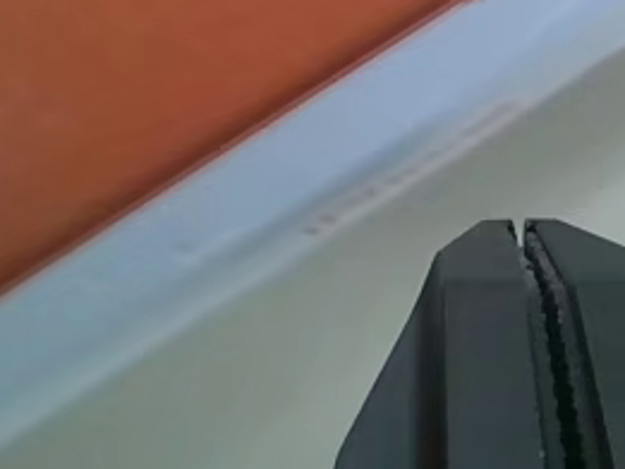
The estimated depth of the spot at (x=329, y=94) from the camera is 3.9 in.
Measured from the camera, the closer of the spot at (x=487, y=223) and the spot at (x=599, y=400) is the spot at (x=599, y=400).
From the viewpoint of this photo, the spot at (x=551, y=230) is 3.3 in away.
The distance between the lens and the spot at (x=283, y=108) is 4.0 in.
